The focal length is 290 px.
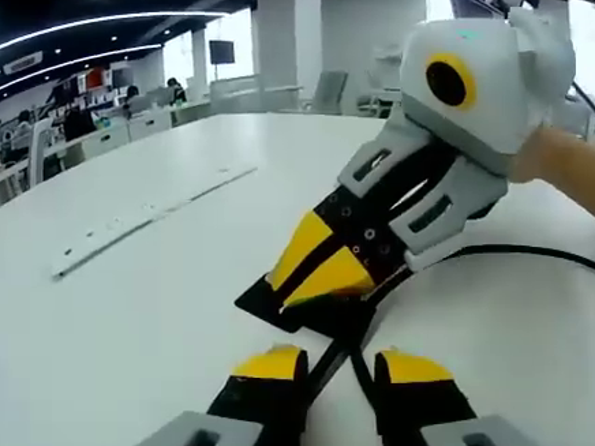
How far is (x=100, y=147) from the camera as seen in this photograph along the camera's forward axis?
1709 mm

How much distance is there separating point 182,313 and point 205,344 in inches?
1.24

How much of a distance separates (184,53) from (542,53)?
23.418 feet

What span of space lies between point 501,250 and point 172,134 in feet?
2.73

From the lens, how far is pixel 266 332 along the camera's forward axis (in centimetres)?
14.6

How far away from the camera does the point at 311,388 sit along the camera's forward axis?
114mm

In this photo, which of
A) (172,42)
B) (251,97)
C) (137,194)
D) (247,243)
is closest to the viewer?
(247,243)

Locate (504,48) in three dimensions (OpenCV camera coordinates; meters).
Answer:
(0.083, -0.073, 0.079)

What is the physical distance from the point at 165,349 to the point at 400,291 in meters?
0.14

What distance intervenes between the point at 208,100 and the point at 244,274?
2747 mm

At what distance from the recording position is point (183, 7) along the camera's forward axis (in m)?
3.99

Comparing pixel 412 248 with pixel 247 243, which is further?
pixel 247 243

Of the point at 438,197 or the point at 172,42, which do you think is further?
the point at 172,42

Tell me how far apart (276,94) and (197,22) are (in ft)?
13.24

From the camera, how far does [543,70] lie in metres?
0.08

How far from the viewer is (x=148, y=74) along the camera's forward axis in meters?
5.94

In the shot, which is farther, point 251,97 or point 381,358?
point 251,97

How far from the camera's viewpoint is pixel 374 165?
155mm

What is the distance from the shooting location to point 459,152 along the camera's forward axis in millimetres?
135

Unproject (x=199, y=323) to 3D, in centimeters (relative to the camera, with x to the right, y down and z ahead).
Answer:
(-5.8, 5.8, 15.4)

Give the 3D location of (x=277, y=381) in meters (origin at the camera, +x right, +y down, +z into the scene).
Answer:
(-0.007, 0.046, 0.075)

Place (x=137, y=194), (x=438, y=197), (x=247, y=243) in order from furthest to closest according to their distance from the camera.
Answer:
1. (x=137, y=194)
2. (x=247, y=243)
3. (x=438, y=197)

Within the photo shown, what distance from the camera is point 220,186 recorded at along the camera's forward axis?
34.1 centimetres
